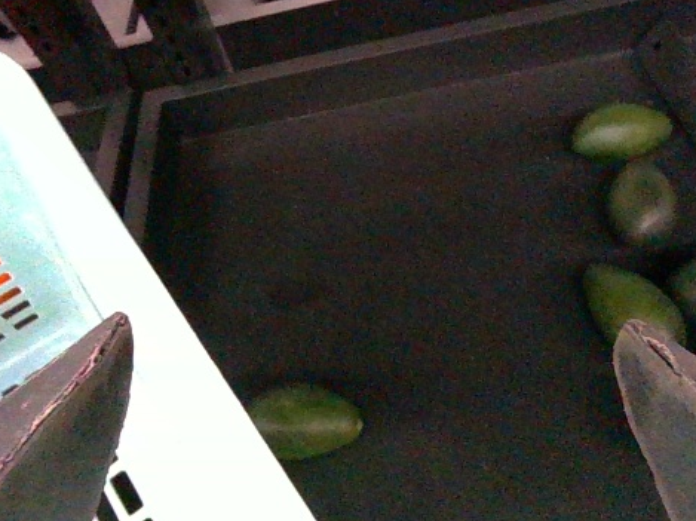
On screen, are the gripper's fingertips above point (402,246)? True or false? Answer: False.
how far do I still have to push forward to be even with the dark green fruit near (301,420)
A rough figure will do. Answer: About 242 millimetres.
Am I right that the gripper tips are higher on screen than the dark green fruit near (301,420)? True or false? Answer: True.
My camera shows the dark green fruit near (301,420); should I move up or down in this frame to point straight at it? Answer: Down.
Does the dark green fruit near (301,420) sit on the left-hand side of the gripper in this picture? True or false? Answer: True.
